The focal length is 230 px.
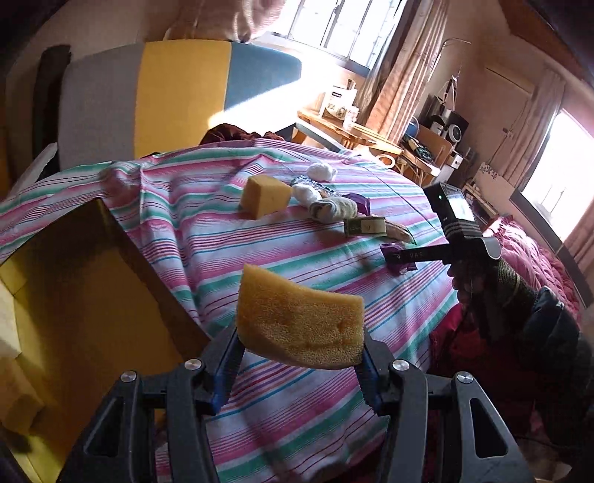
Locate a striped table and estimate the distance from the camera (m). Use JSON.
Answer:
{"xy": [207, 237], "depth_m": 0.286}

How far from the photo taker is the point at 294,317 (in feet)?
0.297

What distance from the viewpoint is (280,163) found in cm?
52.5

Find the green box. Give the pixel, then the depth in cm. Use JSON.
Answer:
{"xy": [362, 225], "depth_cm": 34.4}

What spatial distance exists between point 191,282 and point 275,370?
0.437 feet

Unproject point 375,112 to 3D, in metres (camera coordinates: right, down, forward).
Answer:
(0.608, -1.116, 1.382)

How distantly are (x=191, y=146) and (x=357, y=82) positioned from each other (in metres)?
1.288

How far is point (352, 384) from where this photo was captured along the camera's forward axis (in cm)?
20.1

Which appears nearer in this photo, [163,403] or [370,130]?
[163,403]

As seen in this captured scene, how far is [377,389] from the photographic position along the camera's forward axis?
6.8cm

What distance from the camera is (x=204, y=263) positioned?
25.2cm

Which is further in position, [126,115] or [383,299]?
[126,115]

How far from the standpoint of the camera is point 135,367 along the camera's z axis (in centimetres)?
15.5

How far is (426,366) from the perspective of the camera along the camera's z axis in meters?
0.242

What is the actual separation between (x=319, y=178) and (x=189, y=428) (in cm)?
52.2

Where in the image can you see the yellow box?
(75,297)

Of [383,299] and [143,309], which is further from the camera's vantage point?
[383,299]

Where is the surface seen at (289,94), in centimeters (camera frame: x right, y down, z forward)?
(-3.1, -80.5, 89.5)

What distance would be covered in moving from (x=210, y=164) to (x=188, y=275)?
0.904ft

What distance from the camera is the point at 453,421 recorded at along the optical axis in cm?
4.6
